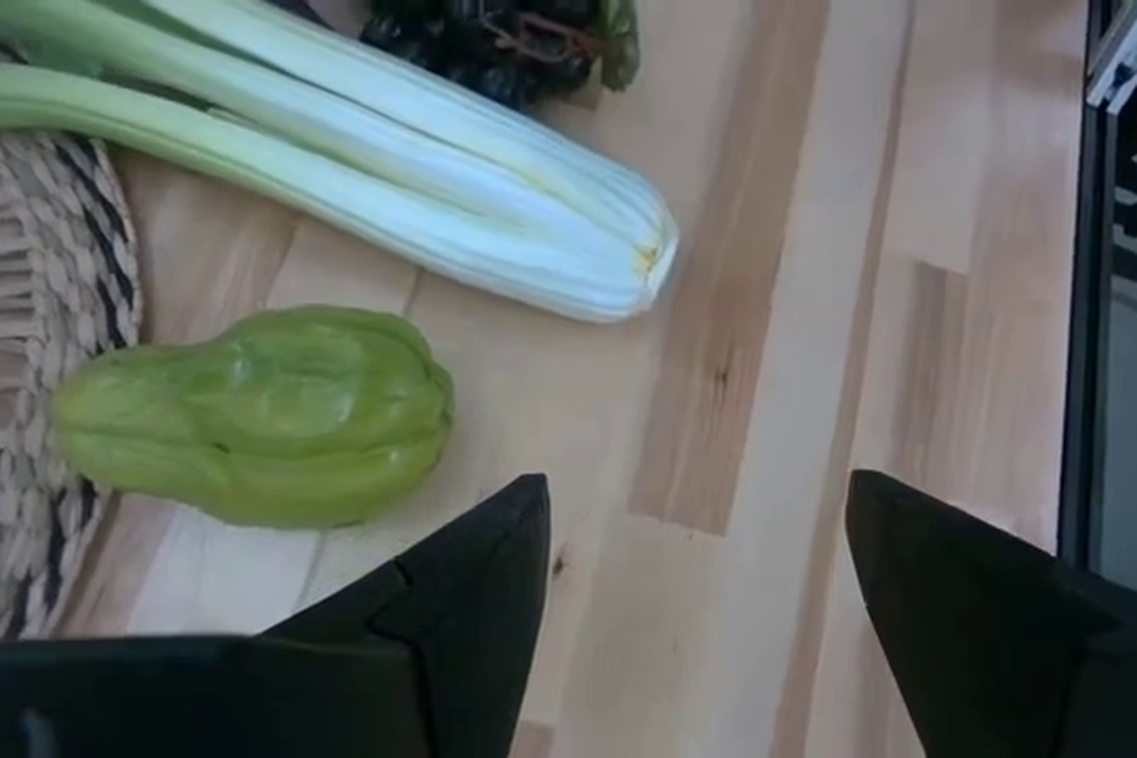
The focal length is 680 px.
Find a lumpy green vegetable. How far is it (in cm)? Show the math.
Pixel: (251, 415)
Edge pixels: (252, 316), (252, 525)
Apparent size = 525 - 316 = 209 px
Physical size ≈ 5.6 cm
Depth = focal length · physical size / apparent size = 680 · 5.6 / 209 = 18.2 cm
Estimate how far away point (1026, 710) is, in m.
0.065
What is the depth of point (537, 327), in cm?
25.3
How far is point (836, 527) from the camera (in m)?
0.262
